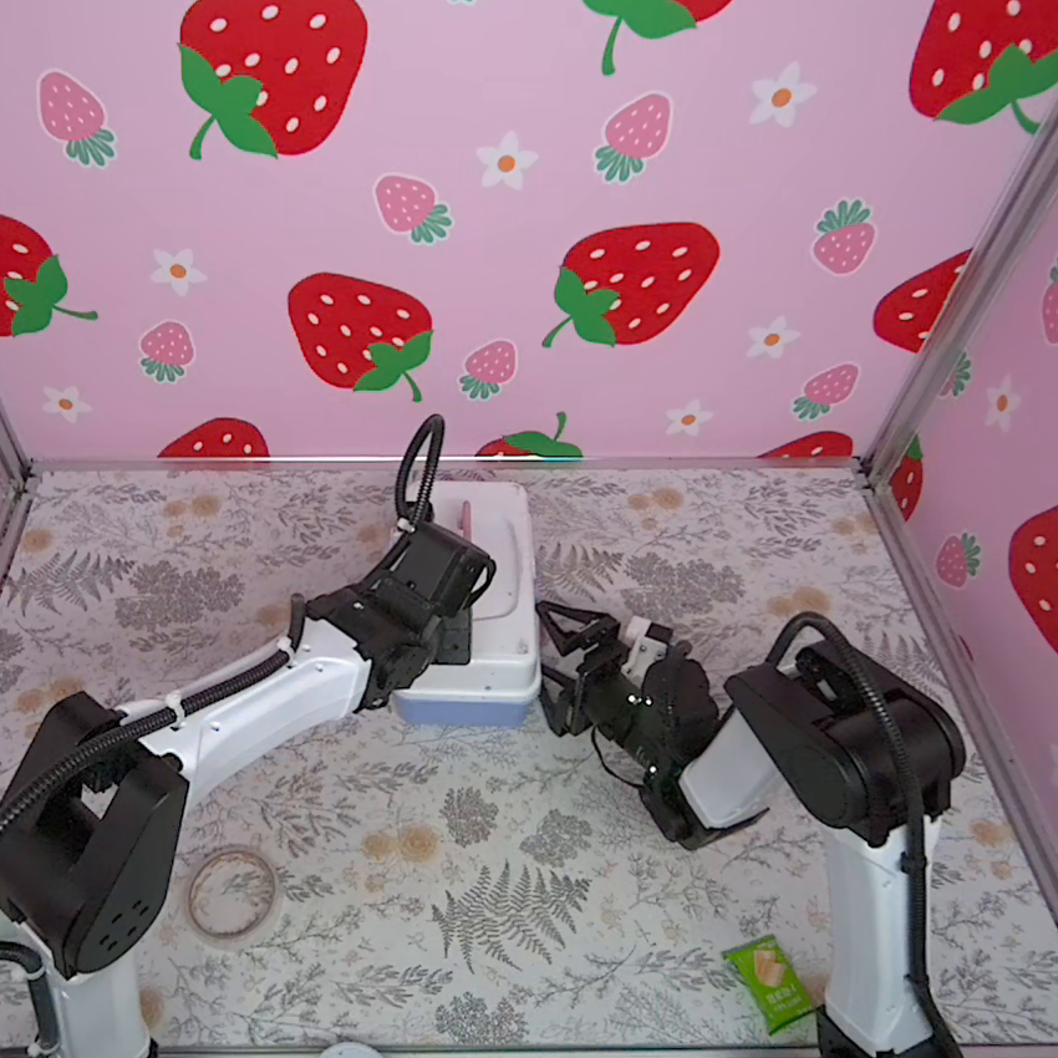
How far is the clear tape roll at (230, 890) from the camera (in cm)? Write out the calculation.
Edge pixels: (230, 844), (230, 936)
Actual size ≈ 8.3 cm
Size in pixels = 936 − 844 = 92 px
Focal length ≈ 910 px
Depth = focal length × actual size / size in pixels = 910 × 8.3 / 92 = 82.1 cm
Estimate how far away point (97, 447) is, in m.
1.254
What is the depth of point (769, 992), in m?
0.805
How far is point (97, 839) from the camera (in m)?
0.478
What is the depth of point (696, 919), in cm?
85.9
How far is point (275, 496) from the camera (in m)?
1.211
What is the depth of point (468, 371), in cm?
117.2
